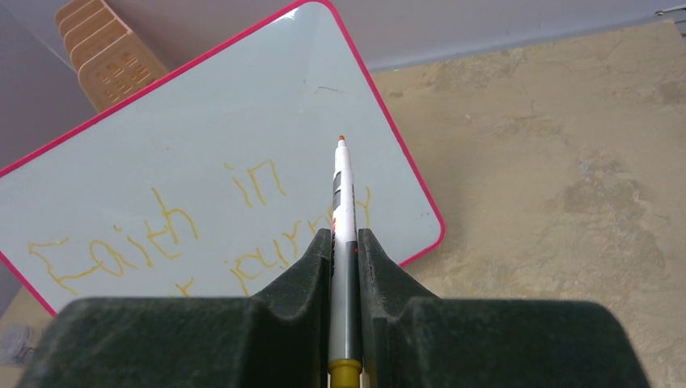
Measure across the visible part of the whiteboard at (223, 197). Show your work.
True size ≈ 41.6 cm
Opposite edges: (34, 293), (387, 114)
Apparent size = √((387 − 34)² + (293 − 114)²) = 396 px
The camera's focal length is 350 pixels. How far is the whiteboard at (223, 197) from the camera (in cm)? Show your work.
Distance = focal length × true size ÷ apparent size = 350 × 41.6 ÷ 396 = 36.8 cm
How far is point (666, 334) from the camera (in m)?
0.318
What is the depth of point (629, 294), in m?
0.343
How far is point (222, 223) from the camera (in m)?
0.374
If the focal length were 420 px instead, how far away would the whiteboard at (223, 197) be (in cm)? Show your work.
Distance = focal length × true size ÷ apparent size = 420 × 41.6 ÷ 396 = 44.1 cm
